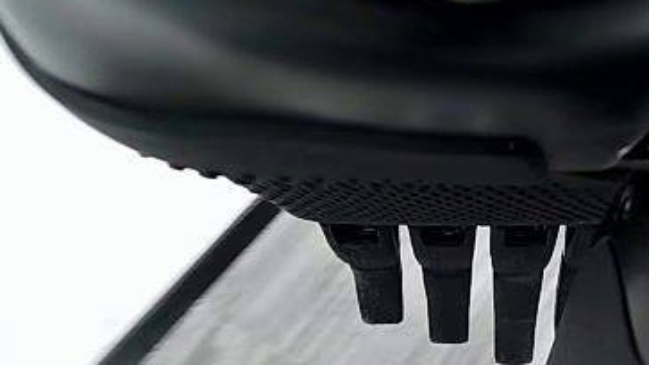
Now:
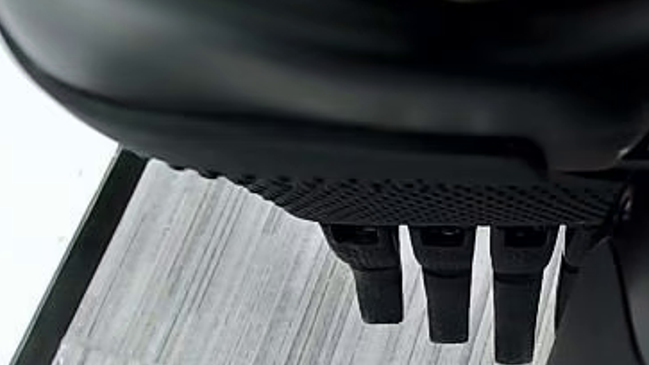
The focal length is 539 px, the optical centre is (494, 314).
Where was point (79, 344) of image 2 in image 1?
[216, 310]
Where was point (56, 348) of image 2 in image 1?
[189, 305]
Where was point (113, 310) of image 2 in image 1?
[259, 286]
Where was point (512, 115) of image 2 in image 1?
on the gripper
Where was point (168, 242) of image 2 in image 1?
hidden
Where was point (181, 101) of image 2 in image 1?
on the gripper
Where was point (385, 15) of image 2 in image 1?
on the gripper
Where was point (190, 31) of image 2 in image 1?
on the gripper
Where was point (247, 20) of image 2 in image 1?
on the gripper
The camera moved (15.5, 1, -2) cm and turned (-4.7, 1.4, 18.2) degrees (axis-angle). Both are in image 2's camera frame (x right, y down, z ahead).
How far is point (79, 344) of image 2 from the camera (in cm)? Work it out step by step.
Match in image 1: (216, 310)
Lens distortion: small
Without the rotation = (216, 310) rotated by (4.7, -1.4, -18.2) degrees = (206, 356)
Parallax in x = 206 − 79 = 127 px
Pixels from centre = 206 − 494 = -288 px
Depth = (focal length × move right − pixels from centre × move ahead) ÷ parallax = (539 × 15.5 − (-288) × (-2)) ÷ 127 = (8354.5 − 576) ÷ 127 = 7778.5 ÷ 127 = 61.2 cm
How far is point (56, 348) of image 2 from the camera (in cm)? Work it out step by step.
Match in image 1: (189, 305)
Lens distortion: small
Without the rotation = (189, 305) rotated by (4.7, -1.4, -18.2) degrees = (178, 360)
Parallax in x = 178 − 56 = 122 px
Pixels from centre = 178 − 494 = -316 px
Depth = (focal length × move right − pixels from centre × move ahead) ÷ parallax = (539 × 15.5 − (-316) × (-2)) ÷ 122 = (8354.5 − 632) ÷ 122 = 7722.5 ÷ 122 = 63.3 cm
